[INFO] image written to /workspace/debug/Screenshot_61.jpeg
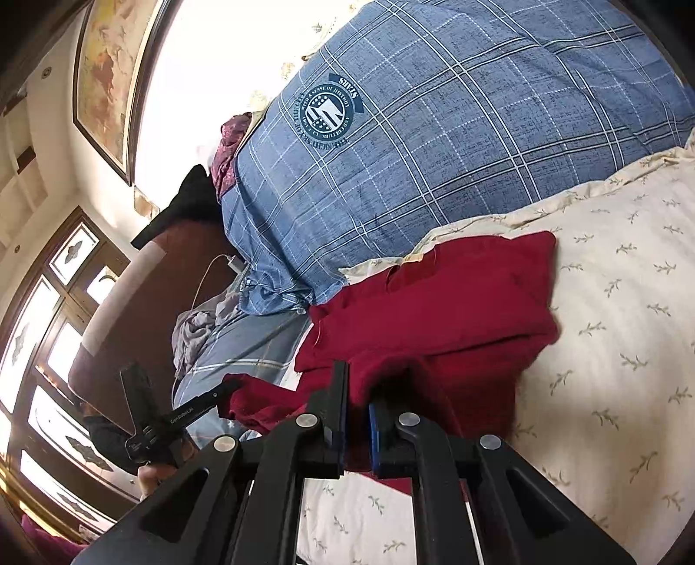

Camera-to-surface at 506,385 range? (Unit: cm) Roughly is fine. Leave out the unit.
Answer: 18
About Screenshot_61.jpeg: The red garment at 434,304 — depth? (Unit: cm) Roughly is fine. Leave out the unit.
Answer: 28
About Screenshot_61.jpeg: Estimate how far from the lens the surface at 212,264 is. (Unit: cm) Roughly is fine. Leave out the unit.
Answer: 79
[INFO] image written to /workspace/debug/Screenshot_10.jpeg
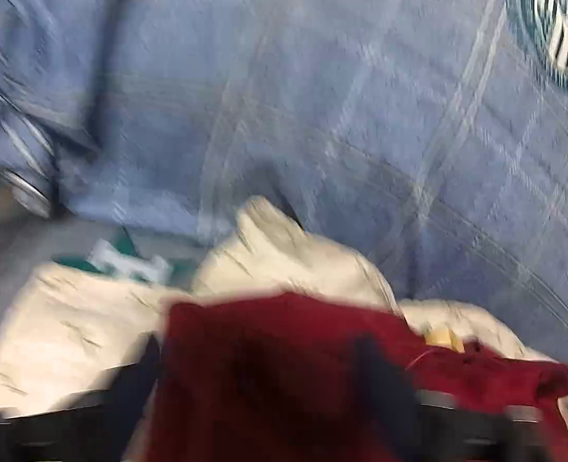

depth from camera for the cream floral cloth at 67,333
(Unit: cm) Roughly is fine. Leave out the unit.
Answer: 14
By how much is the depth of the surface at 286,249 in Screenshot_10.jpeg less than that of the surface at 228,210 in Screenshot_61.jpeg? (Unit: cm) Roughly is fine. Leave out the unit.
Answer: 48
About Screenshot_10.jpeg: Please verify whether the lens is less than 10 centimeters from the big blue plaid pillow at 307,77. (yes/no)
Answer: no
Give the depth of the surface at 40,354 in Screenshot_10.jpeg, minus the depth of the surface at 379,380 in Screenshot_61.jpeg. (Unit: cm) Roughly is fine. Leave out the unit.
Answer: 3
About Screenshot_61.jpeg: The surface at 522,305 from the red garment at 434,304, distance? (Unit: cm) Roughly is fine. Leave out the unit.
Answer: 10
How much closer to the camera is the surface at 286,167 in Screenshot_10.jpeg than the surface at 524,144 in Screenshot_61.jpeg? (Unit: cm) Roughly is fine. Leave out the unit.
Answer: 5
